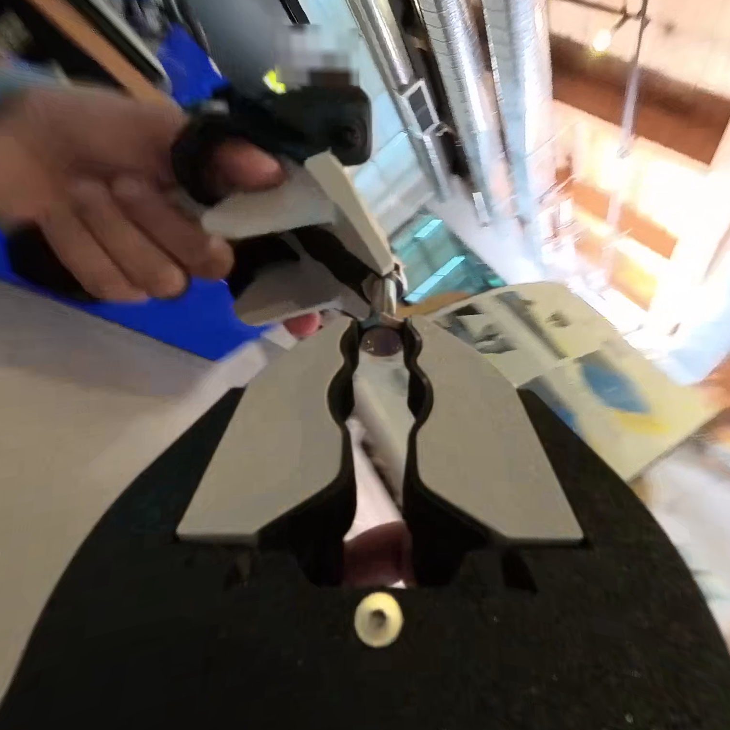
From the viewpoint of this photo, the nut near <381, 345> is 0.138 m away.
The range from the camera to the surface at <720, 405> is 4.218 m.
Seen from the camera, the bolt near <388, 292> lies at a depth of 0.149 m.
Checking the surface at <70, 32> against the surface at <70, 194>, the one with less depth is the surface at <70, 194>.
